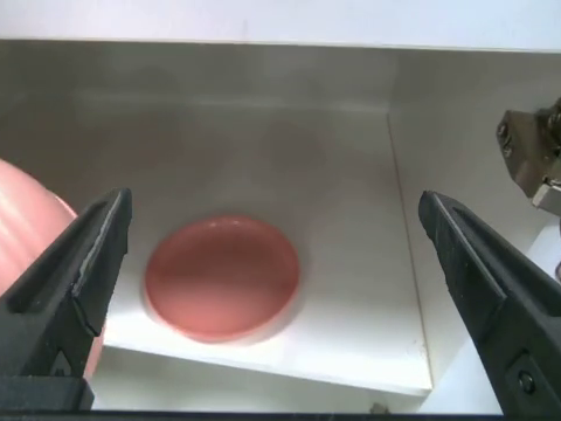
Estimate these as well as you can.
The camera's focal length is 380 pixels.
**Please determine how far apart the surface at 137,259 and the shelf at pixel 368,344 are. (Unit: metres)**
about 0.289 m

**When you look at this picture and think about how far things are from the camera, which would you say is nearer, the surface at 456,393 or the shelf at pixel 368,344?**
the surface at 456,393

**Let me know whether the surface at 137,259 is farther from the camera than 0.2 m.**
yes

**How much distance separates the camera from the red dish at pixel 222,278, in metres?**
about 0.424 m

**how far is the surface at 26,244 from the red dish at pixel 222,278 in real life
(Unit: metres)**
about 0.283 m

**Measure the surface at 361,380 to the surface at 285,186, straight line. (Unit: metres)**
about 0.303 m

